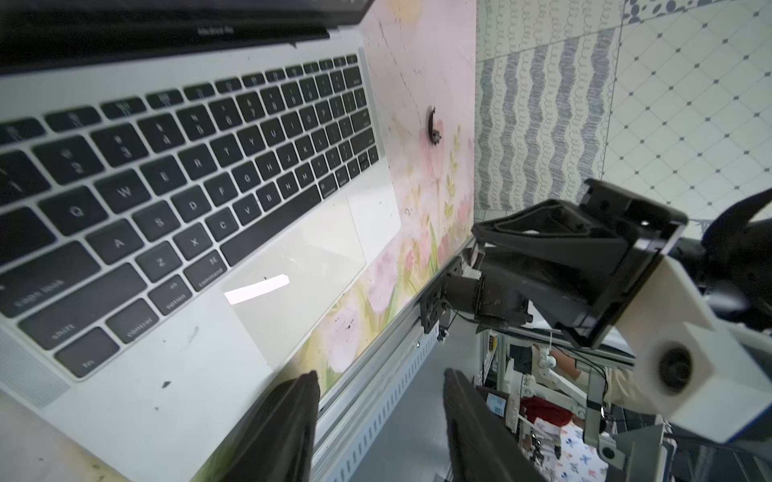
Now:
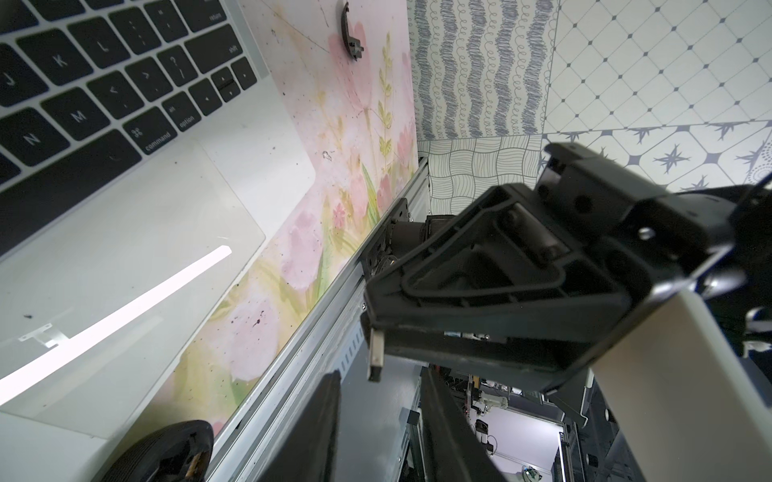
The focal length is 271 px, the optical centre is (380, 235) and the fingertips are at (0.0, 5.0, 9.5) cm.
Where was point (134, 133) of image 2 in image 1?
[321, 187]
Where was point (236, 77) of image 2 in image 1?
[369, 157]
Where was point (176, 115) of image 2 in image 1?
[339, 178]
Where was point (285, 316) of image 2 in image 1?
[364, 330]
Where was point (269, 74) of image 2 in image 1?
[385, 155]
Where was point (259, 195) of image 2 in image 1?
[368, 233]
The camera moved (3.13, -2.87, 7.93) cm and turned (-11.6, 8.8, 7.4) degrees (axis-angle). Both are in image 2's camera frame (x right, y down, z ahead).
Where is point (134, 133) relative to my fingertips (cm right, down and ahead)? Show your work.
Same point in image 1: (321, 187)
Lens distortion: small
With the camera's turn undone = (321, 187) rotated by (11.6, -8.8, -7.4) degrees = (260, 135)
Disparity in x = 260 − 134 = 126 px
Pixels from centre = 260 − 380 = -120 px
Depth = (focal length × move right − pixels from centre × move ahead) / disparity = (271 × 3.13 − (-120) × 7.93) / 126 = (848.23 − (-951.6)) / 126 = 1799.83 / 126 = 14.3 cm
Right of the camera ≈ -13.0 cm
Down from the camera ≈ -5.0 cm
Offset = (right, down, depth) − fingertips = (-13.0, -5.0, 14.3) − (0.0, 5.0, 9.5) = (-13.0, -10.0, 4.8) cm
Would the fingertips close on that exact spot? no
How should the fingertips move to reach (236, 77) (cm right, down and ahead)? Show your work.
Same point in image 1: (369, 157)
Lens distortion: small
With the camera's turn undone = (369, 157) rotated by (11.6, -8.8, -7.4) degrees = (309, 96)
Disparity in x = 309 − 236 = 73 px
Pixels from centre = 309 − 380 = -71 px
Depth = (focal length × move right − pixels from centre × move ahead) / disparity = (271 × 3.13 − (-71) × 7.93) / 73 = (848.23 − (-563.03)) / 73 = 1411.26 / 73 = 19.3 cm
Right of the camera ≈ -10.3 cm
Down from the camera ≈ -10.5 cm
Offset = (right, down, depth) − fingertips = (-10.3, -10.5, 19.3) − (0.0, 5.0, 9.5) = (-10.3, -15.5, 9.8) cm
Would the fingertips close on that exact spot? no
